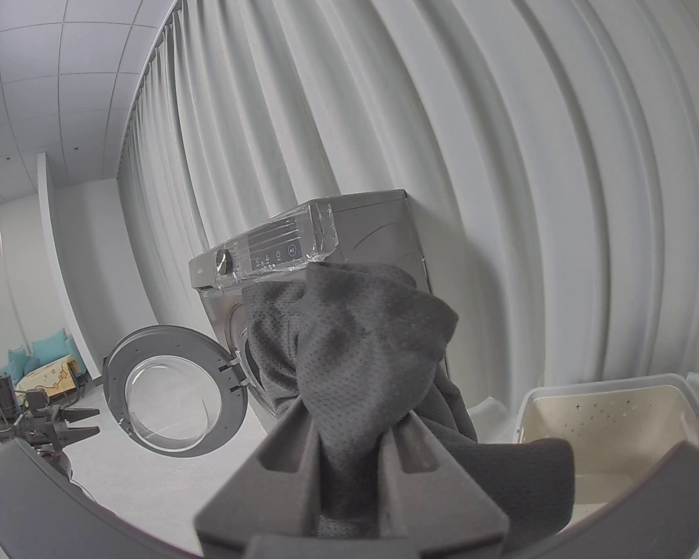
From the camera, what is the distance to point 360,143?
72.9cm

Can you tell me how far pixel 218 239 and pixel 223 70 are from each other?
968 millimetres

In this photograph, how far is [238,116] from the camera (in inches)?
38.93

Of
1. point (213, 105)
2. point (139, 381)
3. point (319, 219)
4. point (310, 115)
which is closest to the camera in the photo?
point (319, 219)

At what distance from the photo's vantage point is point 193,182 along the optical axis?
4.081ft

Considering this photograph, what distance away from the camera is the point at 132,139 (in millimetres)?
1963

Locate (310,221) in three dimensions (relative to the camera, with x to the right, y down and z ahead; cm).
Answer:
(-5.7, -8.5, 34.6)

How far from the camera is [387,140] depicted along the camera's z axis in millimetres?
618

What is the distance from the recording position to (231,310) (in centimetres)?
60.7

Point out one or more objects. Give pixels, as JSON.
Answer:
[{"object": "basket", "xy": [613, 427]}, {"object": "garment", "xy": [361, 335]}]

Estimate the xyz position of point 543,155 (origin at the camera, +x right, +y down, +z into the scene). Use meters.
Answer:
(0.492, -0.298, 0.459)

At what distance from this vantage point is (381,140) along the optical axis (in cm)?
70.6

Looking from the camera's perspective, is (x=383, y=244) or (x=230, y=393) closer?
(x=383, y=244)

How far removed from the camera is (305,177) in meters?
0.878

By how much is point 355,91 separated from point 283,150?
41.5cm

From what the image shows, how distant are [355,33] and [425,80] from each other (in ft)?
0.901

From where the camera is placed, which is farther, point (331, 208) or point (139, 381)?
point (139, 381)

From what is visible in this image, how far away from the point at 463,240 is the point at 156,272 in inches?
125.63
